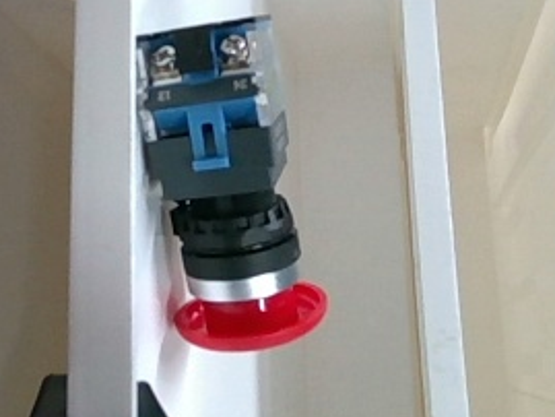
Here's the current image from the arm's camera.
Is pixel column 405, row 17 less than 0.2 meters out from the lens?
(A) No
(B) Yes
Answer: A
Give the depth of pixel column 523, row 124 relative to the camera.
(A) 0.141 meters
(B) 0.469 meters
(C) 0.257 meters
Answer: B
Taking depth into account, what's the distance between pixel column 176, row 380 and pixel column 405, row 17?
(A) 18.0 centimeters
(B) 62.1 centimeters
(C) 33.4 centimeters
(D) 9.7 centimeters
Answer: A
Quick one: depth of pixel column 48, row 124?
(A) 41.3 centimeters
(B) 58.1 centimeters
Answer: A
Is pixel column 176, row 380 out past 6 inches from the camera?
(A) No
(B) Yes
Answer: B
